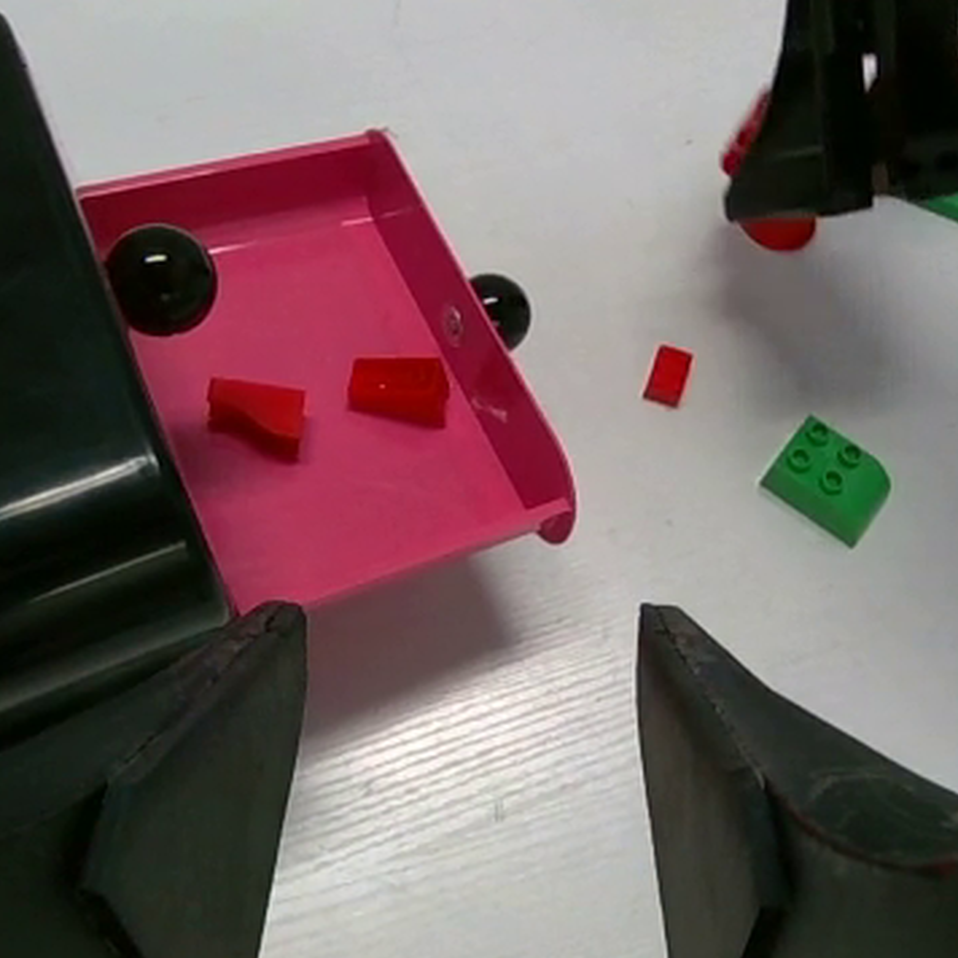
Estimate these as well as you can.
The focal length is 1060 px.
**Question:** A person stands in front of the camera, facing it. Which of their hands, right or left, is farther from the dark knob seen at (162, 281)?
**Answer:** Left

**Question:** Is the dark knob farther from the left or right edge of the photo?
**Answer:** Right

